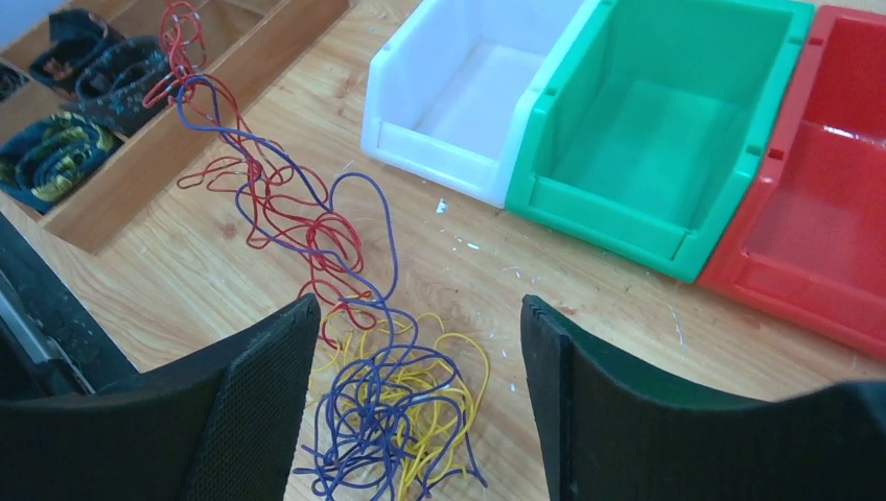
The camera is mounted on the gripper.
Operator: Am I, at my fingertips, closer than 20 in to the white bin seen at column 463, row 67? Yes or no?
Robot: yes
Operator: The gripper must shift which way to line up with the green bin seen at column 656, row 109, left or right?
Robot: Right, that's it.
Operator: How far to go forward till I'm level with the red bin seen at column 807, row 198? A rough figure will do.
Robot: The red bin seen at column 807, row 198: 13 cm.
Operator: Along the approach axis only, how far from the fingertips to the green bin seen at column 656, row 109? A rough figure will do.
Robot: Looks like 23 cm.
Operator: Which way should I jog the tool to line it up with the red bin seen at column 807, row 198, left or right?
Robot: Right, no doubt.
